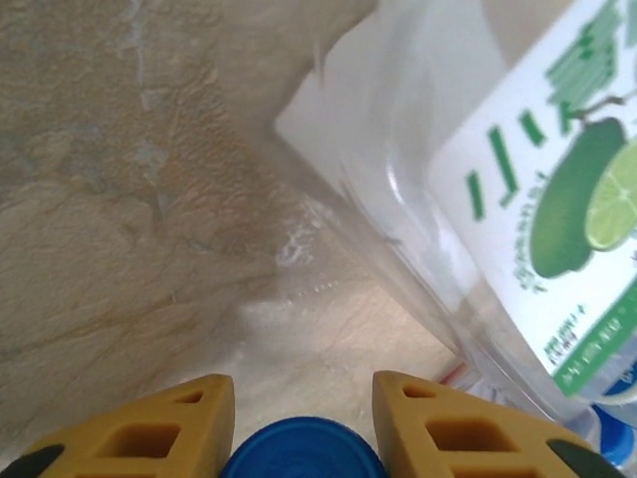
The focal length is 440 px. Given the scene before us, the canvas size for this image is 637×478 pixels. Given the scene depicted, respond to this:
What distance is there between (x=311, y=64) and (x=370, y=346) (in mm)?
81

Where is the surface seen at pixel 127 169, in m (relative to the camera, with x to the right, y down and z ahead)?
(-0.032, -0.012, 0.072)

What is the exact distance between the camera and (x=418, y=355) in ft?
0.48

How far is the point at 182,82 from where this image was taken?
0.231 feet

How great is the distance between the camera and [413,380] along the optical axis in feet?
0.28

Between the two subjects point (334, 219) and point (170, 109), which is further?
point (334, 219)

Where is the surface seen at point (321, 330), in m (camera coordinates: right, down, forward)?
(0.001, 0.024, 0.115)

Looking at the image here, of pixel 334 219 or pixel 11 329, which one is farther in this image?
pixel 334 219

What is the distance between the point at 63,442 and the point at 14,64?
5.5 cm

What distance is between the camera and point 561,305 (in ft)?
0.28

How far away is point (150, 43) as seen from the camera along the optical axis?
0.215 ft

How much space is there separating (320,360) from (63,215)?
7.5cm

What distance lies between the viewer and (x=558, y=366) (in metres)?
0.10

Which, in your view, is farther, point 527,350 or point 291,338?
point 291,338

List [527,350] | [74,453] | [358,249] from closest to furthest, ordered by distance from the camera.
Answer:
1. [74,453]
2. [527,350]
3. [358,249]

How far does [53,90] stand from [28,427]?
63mm

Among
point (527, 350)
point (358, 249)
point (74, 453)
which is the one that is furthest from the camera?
point (358, 249)

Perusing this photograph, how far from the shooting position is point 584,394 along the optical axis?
11.3cm

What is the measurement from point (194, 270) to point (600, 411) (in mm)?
182

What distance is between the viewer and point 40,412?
0.08 meters

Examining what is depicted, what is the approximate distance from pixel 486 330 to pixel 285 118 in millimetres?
52

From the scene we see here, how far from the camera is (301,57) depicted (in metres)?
0.08

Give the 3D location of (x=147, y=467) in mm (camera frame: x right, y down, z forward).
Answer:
(-23, 31, 58)
